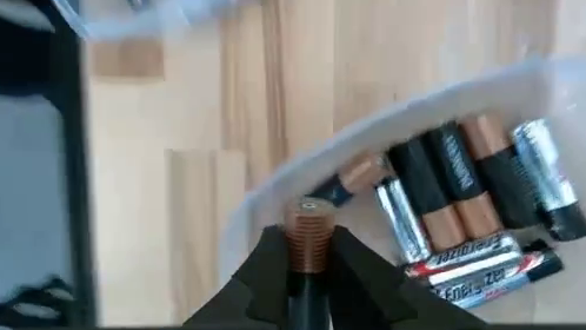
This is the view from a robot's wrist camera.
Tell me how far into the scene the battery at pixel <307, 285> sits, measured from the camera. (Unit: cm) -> 9.4 cm.
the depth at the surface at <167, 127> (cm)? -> 19.5 cm.
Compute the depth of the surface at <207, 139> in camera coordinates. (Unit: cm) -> 19.1 cm.
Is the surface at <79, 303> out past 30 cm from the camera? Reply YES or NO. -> NO.
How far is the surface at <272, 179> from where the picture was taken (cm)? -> 18.5 cm.
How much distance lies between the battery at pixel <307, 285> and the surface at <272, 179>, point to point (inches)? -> 3.7 in.
